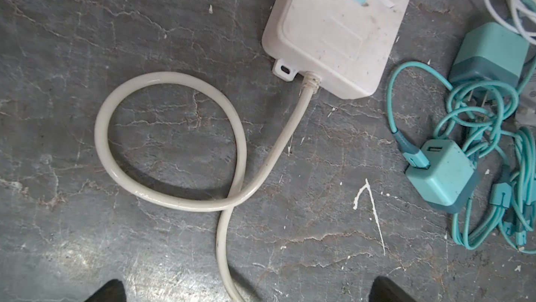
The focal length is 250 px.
Operator: Sweeping across the image from its right edge, which of the teal adapter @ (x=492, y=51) or the white power strip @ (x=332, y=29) would the gripper draw level with first?
Robot: The teal adapter
Operator: Sliding the teal adapter straight sideways out of the frame, which way is the longer trip, left or right?
Robot: Left
Operator: If you had to nudge the white power strip into the gripper's reach, which direction, right or left, in the camera frame would you nudge it?
Robot: Left
